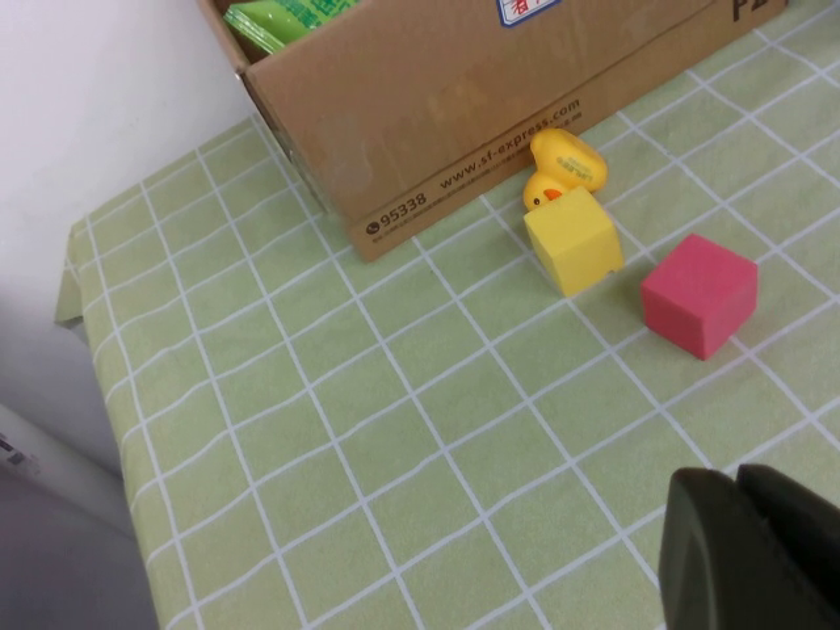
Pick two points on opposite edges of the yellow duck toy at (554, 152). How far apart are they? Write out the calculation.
Actual size ≈ 3.9 cm
Edge pixels: (547, 128), (567, 192)
Size in the image = √((567 − 547)² + (192 − 128)²) = 67 px
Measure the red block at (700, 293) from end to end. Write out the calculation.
Actual size ≈ 5.3 cm
Edge pixels: (662, 335), (738, 254)
Size in the image = √((738 − 662)² + (335 − 254)²) = 111 px
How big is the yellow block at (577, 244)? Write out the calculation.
Actual size ≈ 5.0 cm
Edge pixels: (554, 201), (598, 281)
Size in the image = √((598 − 554)² + (281 − 201)²) = 91 px
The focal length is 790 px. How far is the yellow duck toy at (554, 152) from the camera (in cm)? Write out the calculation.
Distance from the camera = focal length × actual size ÷ size in the image = 790 × 3.9 ÷ 67 = 46.0 cm
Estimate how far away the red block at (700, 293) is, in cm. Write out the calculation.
Distance from the camera = focal length × actual size ÷ size in the image = 790 × 5.3 ÷ 111 = 37.7 cm
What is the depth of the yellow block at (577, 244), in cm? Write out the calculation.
Distance from the camera = focal length × actual size ÷ size in the image = 790 × 5.0 ÷ 91 = 43.4 cm
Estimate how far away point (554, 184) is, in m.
0.448
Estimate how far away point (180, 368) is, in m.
0.499
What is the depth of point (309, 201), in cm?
55.0
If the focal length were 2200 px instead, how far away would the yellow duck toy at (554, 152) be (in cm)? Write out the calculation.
Distance from the camera = focal length × actual size ÷ size in the image = 2200 × 3.9 ÷ 67 = 128.1 cm
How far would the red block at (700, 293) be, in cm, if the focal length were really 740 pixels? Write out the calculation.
Distance from the camera = focal length × actual size ÷ size in the image = 740 × 5.3 ÷ 111 = 35.3 cm
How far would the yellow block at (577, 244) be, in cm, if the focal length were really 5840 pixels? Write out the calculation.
Distance from the camera = focal length × actual size ÷ size in the image = 5840 × 5.0 ÷ 91 = 320.9 cm
